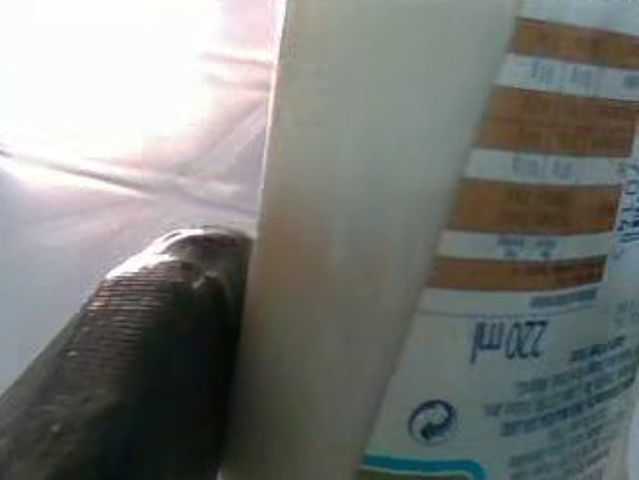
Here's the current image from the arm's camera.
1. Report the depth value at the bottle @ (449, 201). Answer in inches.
~2.8 inches
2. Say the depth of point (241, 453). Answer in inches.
~3.4 inches
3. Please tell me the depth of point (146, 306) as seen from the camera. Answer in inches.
~3.0 inches
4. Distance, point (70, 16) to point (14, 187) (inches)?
~7.9 inches
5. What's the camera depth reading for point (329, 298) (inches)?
~3.0 inches
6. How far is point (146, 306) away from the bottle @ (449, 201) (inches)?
~1.2 inches
